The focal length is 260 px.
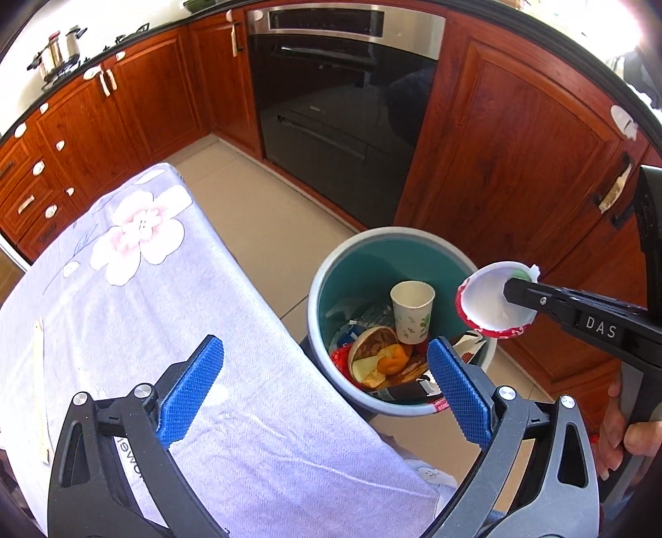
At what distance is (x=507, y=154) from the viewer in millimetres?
310

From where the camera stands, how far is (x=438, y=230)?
546 millimetres

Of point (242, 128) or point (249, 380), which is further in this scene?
point (242, 128)

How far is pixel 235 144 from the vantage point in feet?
3.432

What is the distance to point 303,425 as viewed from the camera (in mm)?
163

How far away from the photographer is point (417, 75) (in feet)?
1.085

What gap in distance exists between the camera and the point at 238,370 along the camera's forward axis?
7.26 inches

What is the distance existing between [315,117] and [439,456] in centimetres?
98.1

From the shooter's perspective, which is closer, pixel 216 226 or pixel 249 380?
pixel 249 380

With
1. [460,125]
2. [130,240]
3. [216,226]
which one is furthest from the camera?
[216,226]

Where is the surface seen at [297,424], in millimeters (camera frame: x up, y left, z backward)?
(-116, 19, -164)

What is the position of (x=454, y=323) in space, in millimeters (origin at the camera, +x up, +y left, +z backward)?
(-85, -202, -349)

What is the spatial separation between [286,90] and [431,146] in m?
0.455

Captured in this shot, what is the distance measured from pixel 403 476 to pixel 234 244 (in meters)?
0.839

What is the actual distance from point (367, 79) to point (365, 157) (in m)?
0.200

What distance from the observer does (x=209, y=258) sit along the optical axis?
0.787ft

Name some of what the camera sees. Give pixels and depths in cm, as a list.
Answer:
- upright paper cup (412,311): 33.9 cm
- oven (344,124): 54.7 cm
- cloth-draped table (174,331): 19.8 cm

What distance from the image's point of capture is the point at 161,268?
0.233 meters
